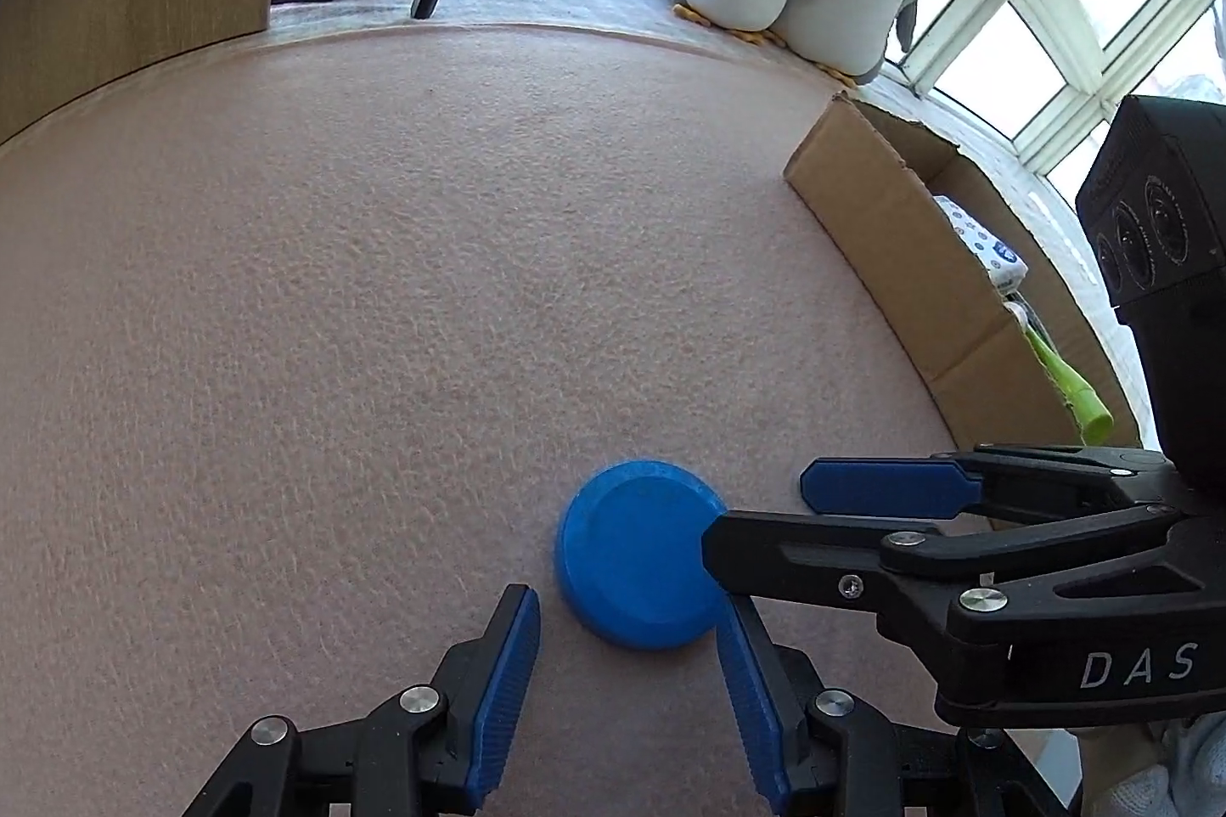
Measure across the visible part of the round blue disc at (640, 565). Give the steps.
Real span ≈ 4.9 cm
Opposite edges: (638, 460), (643, 649)
Apparent span = √((643 - 638)² + (649 - 460)²) = 189 px
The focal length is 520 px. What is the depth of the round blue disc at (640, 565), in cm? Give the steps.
Depth = focal length · real span / apparent span = 520 · 4.9 / 189 = 13.5 cm
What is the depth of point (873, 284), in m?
0.24
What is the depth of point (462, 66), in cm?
21.8
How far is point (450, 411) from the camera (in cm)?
14.1
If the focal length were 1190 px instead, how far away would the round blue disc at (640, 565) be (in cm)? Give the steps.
Depth = focal length · real span / apparent span = 1190 · 4.9 / 189 = 30.9 cm
